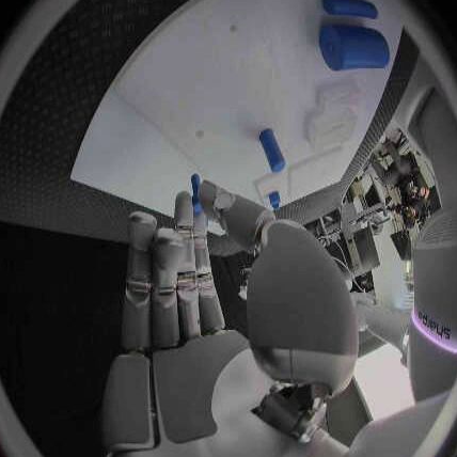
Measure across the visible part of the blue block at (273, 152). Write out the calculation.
True size ~ 4.1 cm
Edges: (265, 130), (280, 170)
Apparent size = sqrt((280 - 265)**2 + (170 - 130)**2) = 43 px
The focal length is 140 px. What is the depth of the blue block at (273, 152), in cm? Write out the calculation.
Distance from the camera = focal length * true size / apparent size = 140 * 4.1 / 43 = 13.3 cm
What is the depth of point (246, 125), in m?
0.136
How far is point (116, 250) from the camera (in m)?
0.281
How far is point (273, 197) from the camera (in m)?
0.270
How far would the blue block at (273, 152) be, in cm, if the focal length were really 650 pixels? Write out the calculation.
Distance from the camera = focal length * true size / apparent size = 650 * 4.1 / 43 = 62.0 cm
